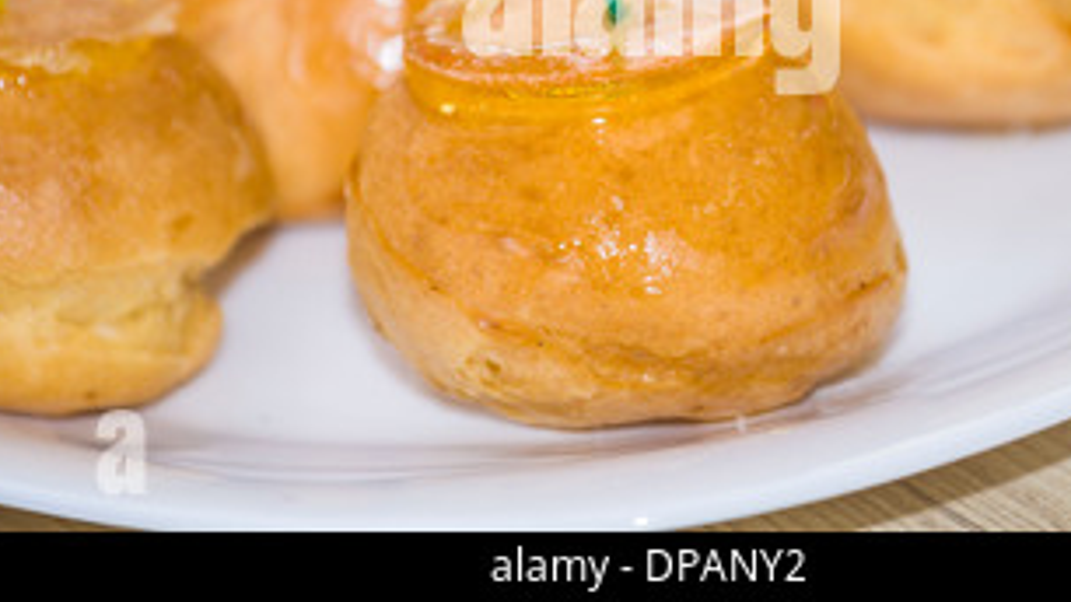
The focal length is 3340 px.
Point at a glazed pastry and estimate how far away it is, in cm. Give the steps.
Location: (621, 204)
Opposite edges: (369, 148), (901, 274)
Size in the image = √((901 - 369)² + (274 - 148)²) = 547 px
Physical size ≈ 5.2 cm
Distance = focal length × physical size / size in the image = 3340 × 5.2 / 547 = 31.8 cm
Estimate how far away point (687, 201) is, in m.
0.318
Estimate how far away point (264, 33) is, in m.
0.364
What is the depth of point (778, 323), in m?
0.318
